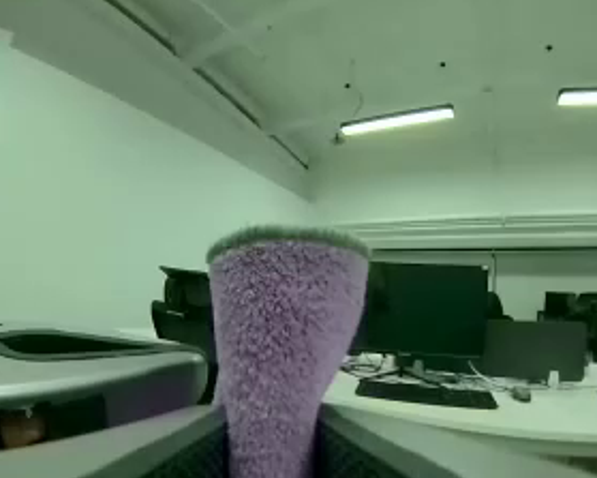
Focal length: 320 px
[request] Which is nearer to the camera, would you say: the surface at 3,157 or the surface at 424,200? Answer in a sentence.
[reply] Out of the surface at 3,157 and the surface at 424,200, closest to the camera is the surface at 3,157.
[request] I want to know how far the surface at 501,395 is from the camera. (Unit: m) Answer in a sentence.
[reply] Measured from the camera, the surface at 501,395 is 0.97 m away.
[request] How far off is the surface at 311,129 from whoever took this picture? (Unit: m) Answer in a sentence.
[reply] In camera coordinates, the surface at 311,129 has a depth of 4.55 m.
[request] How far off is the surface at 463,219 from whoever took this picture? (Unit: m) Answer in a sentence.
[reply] Relative to the camera, the surface at 463,219 sits at a depth of 3.90 m.
